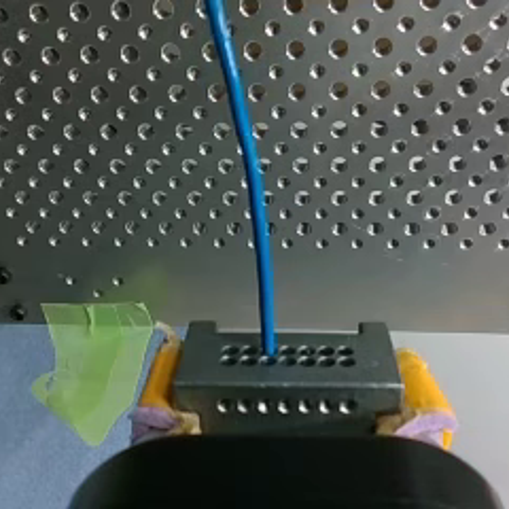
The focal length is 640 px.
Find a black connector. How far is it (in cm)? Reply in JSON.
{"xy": [338, 372], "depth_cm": 11.5}
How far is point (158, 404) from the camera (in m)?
0.11
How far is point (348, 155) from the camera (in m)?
0.33
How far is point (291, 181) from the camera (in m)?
0.34
